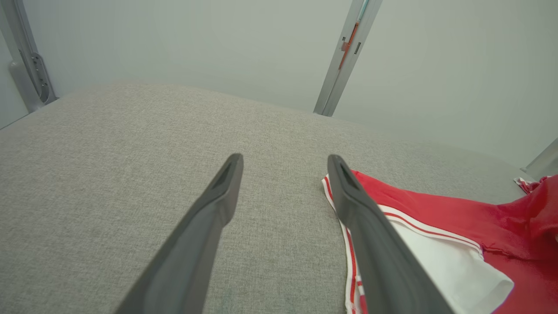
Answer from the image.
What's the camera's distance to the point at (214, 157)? 270 mm.
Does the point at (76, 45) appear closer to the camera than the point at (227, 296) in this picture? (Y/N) N.
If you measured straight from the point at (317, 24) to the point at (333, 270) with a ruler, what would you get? 653 mm.
